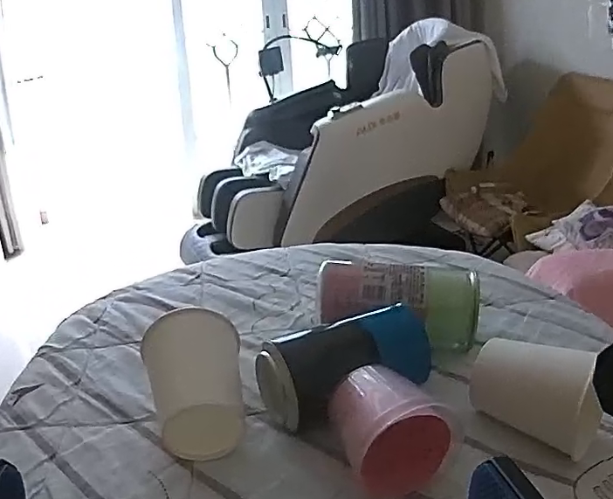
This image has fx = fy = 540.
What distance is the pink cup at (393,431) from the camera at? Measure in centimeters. 27.6 centimeters
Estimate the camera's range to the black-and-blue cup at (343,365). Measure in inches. 13.5 inches
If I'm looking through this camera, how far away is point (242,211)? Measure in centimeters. 192.7 centimeters
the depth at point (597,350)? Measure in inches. 16.8 inches
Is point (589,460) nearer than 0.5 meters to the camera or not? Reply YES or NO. YES
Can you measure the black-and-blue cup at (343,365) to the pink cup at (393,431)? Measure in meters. 0.074 meters
